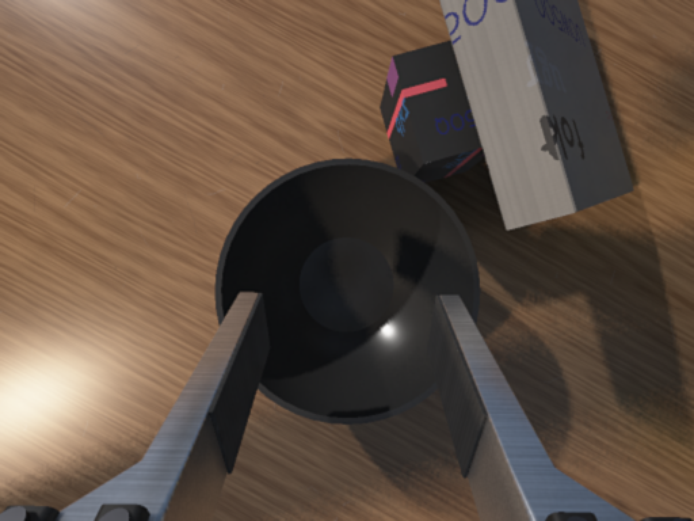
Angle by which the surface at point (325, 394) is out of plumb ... 21°
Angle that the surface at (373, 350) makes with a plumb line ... 46°
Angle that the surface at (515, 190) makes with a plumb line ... 38°
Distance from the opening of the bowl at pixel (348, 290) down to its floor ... 4.1 centimetres
